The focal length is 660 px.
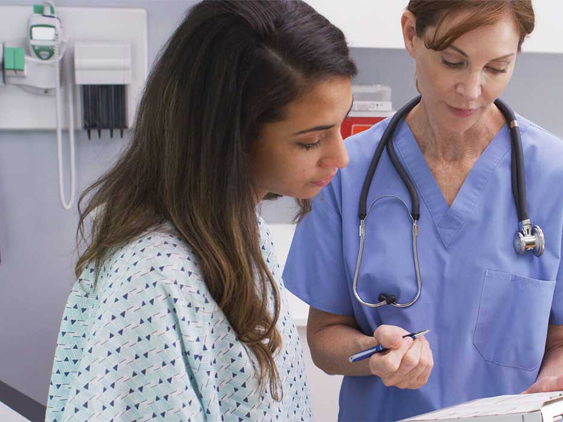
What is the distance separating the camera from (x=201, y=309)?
721mm

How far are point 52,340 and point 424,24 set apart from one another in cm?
158

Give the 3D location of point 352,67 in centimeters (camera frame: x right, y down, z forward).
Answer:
(9, -18, 80)

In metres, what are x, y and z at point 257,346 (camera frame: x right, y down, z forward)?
(-0.03, 0.16, 0.79)

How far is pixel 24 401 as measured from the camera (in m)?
1.56

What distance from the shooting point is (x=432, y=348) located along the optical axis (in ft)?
3.48

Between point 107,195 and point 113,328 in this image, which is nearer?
point 113,328

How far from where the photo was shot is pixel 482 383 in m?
1.06

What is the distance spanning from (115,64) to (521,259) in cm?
127

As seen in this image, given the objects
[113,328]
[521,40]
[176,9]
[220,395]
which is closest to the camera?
[113,328]

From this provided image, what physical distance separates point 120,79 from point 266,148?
1.19m

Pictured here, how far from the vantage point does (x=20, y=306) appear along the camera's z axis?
205 centimetres

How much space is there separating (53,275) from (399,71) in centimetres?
124

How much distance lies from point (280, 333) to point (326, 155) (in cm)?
27

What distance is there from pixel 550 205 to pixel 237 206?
0.56 metres

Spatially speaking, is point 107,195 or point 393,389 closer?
point 107,195

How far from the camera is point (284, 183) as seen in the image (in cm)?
83

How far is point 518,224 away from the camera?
106 centimetres

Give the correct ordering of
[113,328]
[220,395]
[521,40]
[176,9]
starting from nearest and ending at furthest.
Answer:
[113,328], [220,395], [521,40], [176,9]

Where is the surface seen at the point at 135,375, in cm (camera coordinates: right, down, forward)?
(-15, 17, 68)

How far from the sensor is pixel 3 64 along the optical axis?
180 centimetres

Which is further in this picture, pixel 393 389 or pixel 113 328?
pixel 393 389

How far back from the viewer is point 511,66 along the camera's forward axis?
3.27ft
